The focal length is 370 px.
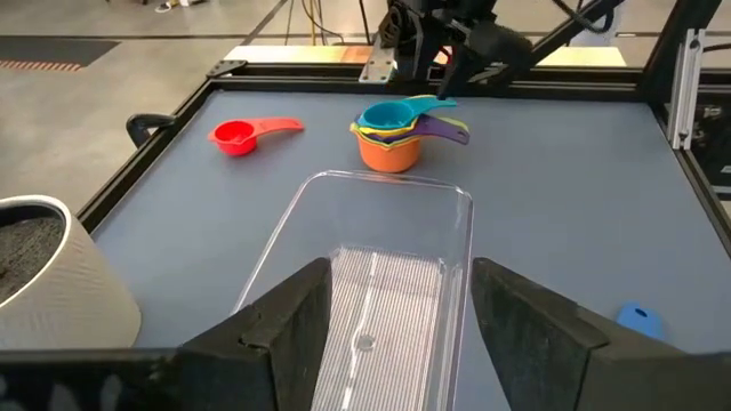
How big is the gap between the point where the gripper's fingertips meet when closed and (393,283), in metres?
0.267

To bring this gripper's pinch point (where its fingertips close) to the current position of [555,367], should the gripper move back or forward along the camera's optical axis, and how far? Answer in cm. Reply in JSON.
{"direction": "back", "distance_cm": 4.3}

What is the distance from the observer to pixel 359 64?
2.178 feet

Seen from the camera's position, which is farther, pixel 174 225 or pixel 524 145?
pixel 524 145

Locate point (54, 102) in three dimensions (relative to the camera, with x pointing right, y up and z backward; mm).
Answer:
(-2133, 727, -2482)

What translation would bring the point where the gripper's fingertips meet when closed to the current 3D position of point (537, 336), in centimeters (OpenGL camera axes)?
(2.3, -0.6, 3.8)

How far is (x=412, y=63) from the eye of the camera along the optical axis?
58.6cm

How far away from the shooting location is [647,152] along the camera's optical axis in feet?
1.551

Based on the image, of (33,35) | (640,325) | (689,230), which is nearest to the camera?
(640,325)

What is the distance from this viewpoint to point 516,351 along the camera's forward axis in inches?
3.15

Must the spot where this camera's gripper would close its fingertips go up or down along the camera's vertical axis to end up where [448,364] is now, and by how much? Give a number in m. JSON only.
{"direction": "down", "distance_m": 0.113}

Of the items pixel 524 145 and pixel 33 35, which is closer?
pixel 524 145

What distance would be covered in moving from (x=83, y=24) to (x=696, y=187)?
180.55 inches

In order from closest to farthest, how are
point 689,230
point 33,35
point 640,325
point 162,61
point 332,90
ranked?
point 640,325, point 689,230, point 332,90, point 162,61, point 33,35

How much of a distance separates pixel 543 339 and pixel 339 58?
70.2cm

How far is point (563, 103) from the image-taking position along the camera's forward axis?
1.835ft

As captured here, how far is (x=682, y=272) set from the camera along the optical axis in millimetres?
355

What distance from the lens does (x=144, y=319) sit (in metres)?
0.372

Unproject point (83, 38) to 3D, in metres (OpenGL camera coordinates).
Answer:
(-2.492, 1.497, -3.201)

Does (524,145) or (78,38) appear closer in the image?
(524,145)

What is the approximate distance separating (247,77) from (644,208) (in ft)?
2.102

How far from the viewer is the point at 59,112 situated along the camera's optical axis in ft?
7.818

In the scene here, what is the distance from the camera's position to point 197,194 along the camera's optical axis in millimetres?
492

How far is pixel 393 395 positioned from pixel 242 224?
0.865 ft

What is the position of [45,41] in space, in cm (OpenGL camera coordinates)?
(-283.2, 146.8, -320.8)

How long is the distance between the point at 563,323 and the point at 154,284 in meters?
0.431

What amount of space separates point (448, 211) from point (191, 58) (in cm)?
300.3
